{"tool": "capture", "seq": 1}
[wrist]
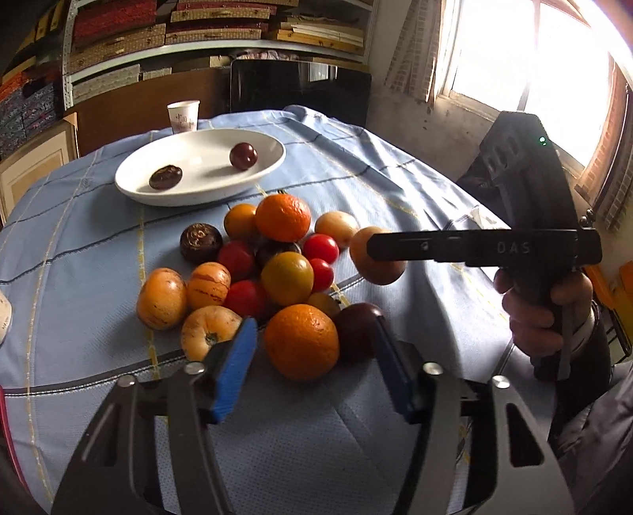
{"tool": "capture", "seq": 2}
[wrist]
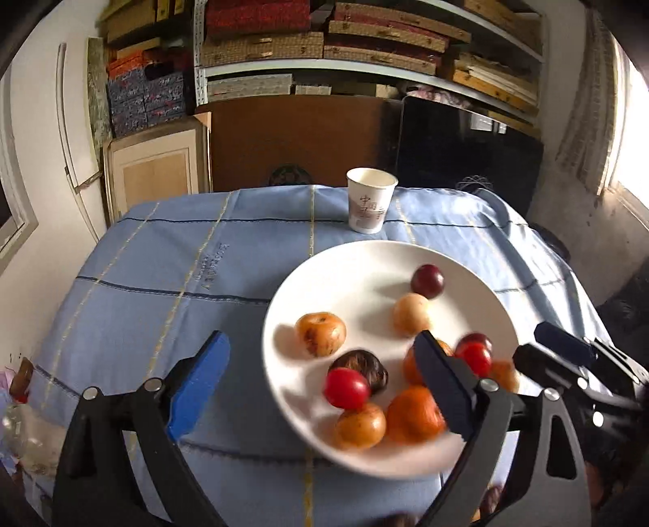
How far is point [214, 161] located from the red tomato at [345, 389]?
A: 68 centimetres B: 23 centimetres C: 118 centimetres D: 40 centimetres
C
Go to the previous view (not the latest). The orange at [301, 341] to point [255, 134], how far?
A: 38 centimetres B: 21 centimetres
A
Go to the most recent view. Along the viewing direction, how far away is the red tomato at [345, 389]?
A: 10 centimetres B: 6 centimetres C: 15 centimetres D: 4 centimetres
C
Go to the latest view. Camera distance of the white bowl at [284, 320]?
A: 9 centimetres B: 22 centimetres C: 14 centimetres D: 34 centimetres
B
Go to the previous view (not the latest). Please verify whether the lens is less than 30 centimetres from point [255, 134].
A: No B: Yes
A
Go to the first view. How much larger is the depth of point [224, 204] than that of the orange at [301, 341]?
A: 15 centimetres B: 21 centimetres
A
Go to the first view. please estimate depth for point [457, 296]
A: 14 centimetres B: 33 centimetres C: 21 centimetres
C
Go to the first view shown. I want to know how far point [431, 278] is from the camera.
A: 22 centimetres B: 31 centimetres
A
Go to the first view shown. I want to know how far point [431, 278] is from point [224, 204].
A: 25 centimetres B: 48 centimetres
A
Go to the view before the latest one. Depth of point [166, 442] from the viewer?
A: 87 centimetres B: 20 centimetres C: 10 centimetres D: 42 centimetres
C
